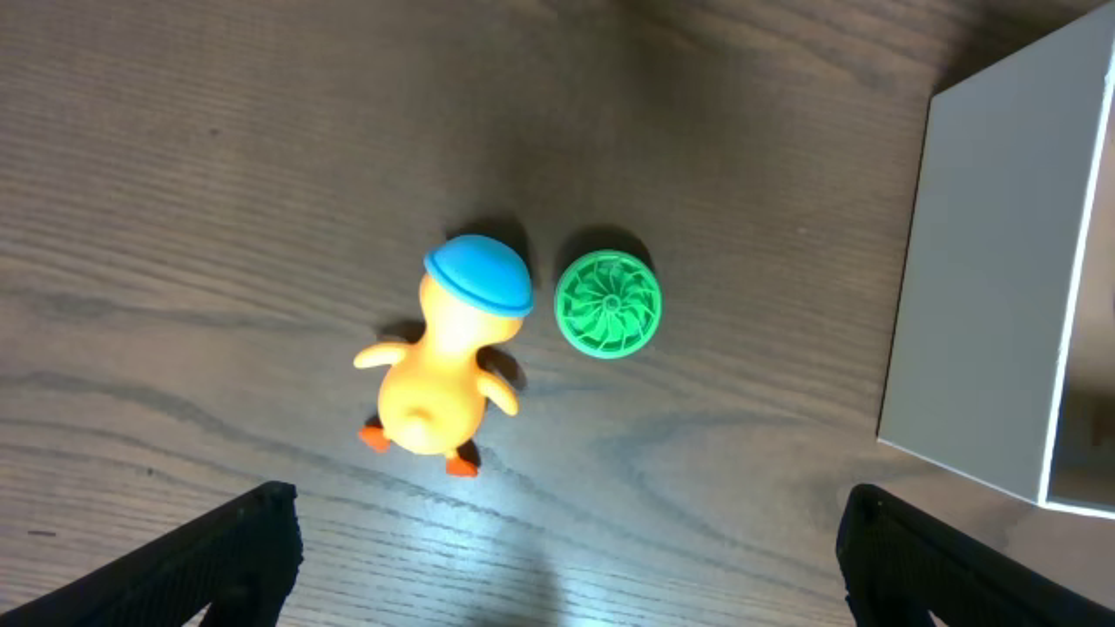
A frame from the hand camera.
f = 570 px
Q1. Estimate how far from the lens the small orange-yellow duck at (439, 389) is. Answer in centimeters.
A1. approximately 25.3cm

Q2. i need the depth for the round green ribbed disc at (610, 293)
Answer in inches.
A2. approximately 10.6in

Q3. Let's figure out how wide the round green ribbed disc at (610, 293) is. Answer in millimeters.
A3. approximately 50mm

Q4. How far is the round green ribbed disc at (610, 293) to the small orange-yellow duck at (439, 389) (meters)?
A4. approximately 0.090m

